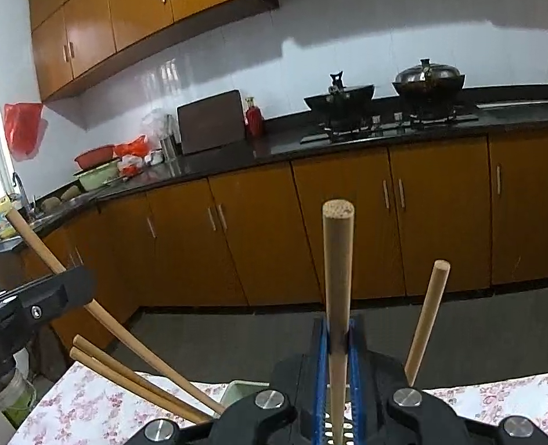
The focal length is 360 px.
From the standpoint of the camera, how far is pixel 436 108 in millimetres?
1370

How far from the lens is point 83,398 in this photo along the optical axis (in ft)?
1.685

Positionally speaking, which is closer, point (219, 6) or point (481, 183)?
point (481, 183)

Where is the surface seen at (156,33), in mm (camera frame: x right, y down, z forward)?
(-647, -966, 1611)

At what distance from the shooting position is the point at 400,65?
63.70 inches

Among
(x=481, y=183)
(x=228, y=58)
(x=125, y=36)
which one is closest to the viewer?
(x=481, y=183)

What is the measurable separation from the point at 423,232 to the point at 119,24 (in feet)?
6.146

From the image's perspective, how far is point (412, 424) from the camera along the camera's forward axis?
66 millimetres

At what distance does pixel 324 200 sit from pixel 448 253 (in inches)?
22.07

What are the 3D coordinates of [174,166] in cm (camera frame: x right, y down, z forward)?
(-54.0, -29.7, 186.3)

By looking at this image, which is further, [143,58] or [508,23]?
[143,58]

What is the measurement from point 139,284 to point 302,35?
5.430ft

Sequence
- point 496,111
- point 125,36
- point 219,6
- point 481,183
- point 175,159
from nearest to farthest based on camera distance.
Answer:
point 481,183 → point 496,111 → point 219,6 → point 125,36 → point 175,159

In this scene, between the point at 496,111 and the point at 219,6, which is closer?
the point at 496,111

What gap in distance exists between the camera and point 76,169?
236.9 centimetres

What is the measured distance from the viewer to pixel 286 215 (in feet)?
4.939

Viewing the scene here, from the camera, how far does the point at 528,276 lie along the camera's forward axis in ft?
4.140

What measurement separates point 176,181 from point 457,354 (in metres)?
1.395

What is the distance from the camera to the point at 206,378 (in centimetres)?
140.8

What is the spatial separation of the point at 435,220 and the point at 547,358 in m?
0.701

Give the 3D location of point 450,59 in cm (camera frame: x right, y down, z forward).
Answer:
(85.1, -84.3, 151.4)

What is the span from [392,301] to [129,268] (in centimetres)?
145.4

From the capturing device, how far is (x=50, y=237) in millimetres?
1544
